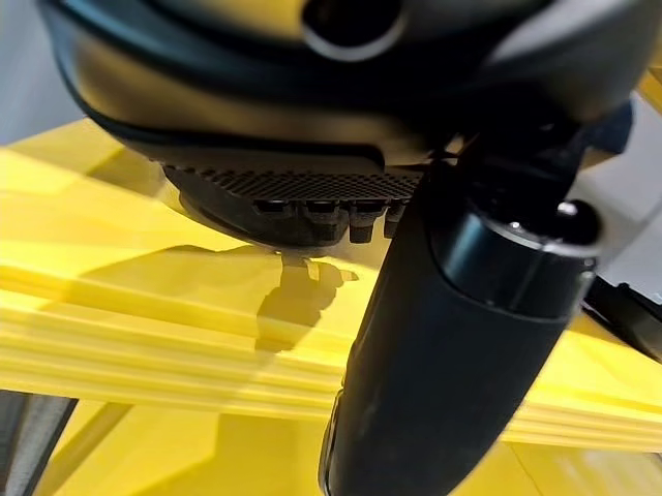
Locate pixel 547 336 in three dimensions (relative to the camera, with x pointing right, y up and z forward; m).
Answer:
(0.041, -0.015, 0.063)

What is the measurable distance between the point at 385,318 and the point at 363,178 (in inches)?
1.36

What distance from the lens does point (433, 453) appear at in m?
0.079

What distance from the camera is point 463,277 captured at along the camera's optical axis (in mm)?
61

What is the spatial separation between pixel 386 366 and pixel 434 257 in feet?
0.098

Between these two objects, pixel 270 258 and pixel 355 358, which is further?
pixel 270 258

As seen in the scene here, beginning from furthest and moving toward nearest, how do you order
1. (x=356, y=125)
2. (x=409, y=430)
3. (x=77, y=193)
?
(x=77, y=193), (x=409, y=430), (x=356, y=125)

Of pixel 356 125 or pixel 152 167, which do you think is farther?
pixel 152 167

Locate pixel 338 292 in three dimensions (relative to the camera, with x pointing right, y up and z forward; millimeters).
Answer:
(-4, -17, 173)

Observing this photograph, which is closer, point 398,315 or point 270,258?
point 398,315

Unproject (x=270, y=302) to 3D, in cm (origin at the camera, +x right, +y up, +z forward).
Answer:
(-3.6, -1.8, 14.5)

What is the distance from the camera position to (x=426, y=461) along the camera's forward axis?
0.263ft

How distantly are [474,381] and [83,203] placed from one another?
0.190m

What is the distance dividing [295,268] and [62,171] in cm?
13.3

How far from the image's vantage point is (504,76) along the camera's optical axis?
0.048 metres

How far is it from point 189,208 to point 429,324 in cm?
16.2

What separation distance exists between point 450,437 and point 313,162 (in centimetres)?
7.2

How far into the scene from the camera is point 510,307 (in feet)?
0.198

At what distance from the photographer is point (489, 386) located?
68mm

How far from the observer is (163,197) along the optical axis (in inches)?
7.04

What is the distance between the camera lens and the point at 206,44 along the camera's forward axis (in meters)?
0.044

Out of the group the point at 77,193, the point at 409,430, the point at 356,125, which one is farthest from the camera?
the point at 77,193

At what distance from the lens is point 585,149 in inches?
2.24
